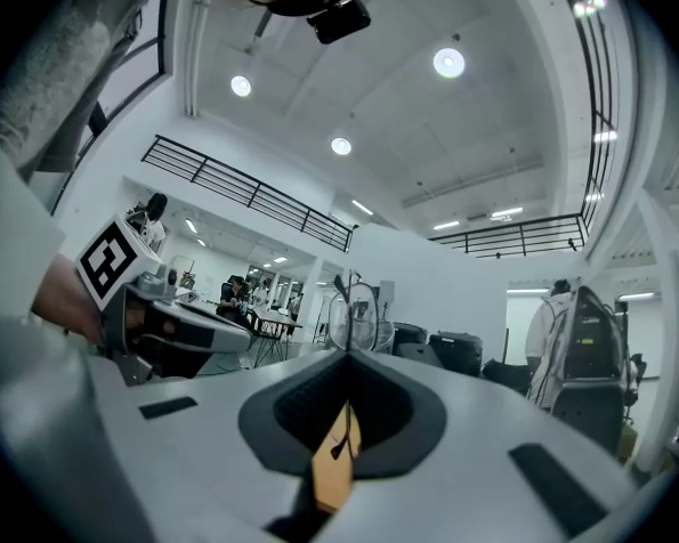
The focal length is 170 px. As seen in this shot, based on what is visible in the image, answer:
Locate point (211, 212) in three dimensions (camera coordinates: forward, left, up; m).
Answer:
(3.569, 3.141, 1.423)

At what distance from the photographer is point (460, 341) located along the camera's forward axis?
1.434 meters

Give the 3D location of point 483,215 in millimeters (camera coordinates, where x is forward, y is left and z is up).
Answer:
(5095, -5374, 2116)

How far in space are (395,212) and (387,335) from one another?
618.5cm

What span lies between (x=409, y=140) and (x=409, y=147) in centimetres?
23.6

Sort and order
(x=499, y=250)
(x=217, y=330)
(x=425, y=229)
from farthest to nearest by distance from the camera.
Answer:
1. (x=425, y=229)
2. (x=499, y=250)
3. (x=217, y=330)

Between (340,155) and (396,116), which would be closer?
(396,116)

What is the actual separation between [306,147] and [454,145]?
4488mm

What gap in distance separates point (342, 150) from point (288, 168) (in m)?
1.842

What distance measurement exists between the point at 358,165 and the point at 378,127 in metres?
1.631

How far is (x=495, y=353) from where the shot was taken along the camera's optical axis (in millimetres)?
1616

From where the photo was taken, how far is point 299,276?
20.615 ft

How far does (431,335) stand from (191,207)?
218.15 inches

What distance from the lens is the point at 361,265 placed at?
4393 mm

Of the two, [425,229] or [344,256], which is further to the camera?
[425,229]

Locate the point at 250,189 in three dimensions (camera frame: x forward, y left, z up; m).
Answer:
(4.114, 2.415, 2.188)

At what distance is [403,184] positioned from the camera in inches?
227.94

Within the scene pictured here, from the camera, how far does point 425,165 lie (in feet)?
15.633

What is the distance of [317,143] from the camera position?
4.679m

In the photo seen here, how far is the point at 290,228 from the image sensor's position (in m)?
4.678

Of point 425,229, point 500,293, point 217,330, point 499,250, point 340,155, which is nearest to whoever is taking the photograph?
point 217,330

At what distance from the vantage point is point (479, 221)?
205.81 inches

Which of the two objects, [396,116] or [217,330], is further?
[396,116]
